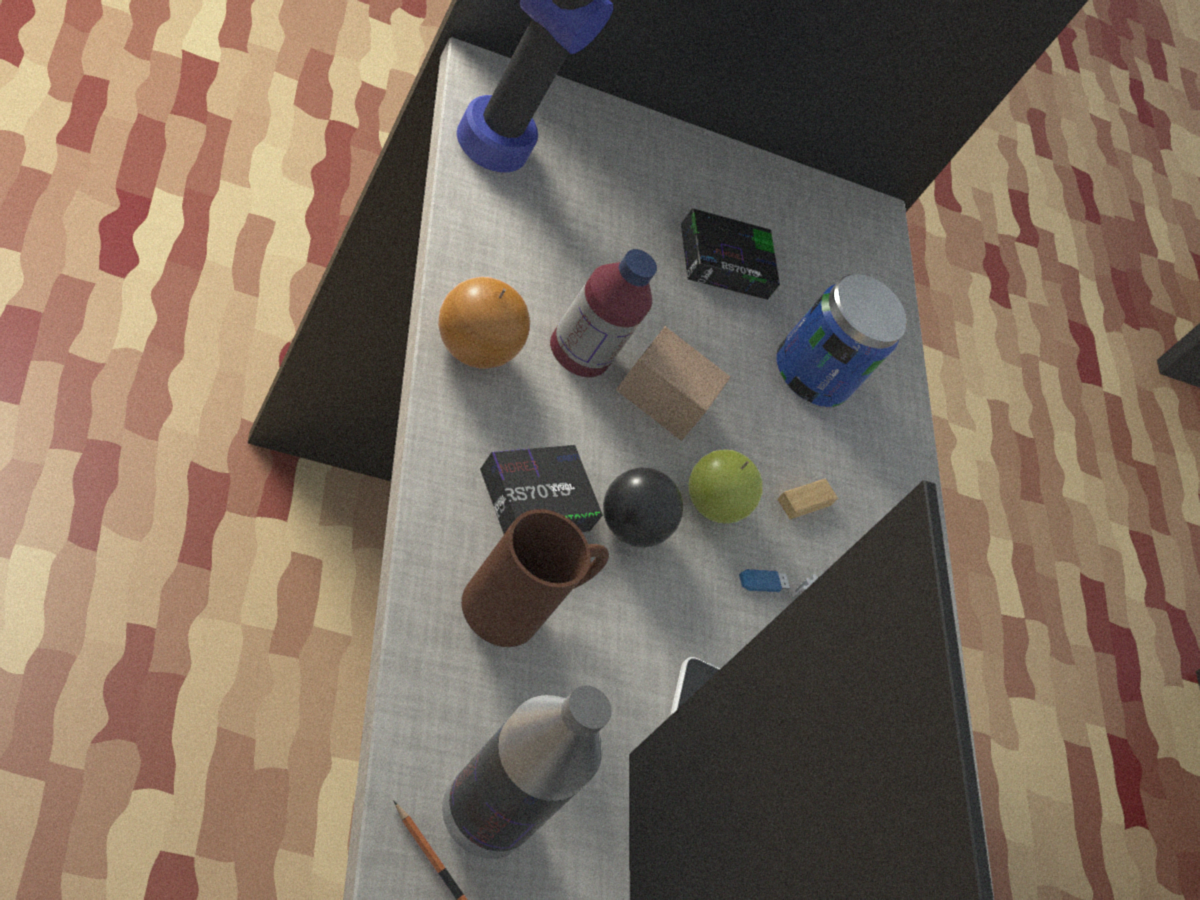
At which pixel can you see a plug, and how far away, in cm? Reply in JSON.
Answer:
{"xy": [763, 580], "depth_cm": 140.4}

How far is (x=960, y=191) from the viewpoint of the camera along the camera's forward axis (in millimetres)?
3217

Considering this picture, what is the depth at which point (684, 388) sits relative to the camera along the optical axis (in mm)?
1430

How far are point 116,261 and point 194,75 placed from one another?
1.340 ft

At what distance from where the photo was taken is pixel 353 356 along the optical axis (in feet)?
6.691

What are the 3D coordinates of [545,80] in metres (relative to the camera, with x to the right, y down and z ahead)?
(-0.049, -0.335, 1.480)

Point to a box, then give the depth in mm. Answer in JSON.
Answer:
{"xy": [540, 485], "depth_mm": 1331}

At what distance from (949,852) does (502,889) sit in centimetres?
46.6

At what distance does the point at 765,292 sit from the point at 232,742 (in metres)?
0.857

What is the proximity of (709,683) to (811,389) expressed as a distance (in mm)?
543

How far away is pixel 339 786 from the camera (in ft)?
6.489

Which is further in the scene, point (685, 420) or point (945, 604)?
point (685, 420)

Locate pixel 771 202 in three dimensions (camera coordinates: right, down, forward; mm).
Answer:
(179, -258, 1705)

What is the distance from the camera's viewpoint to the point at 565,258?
1.529 meters

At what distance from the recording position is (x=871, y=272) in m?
1.711

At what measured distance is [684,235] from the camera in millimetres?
1610

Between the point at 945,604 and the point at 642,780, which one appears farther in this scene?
the point at 642,780

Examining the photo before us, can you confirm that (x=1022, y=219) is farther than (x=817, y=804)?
Yes

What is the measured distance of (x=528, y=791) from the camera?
107.5cm
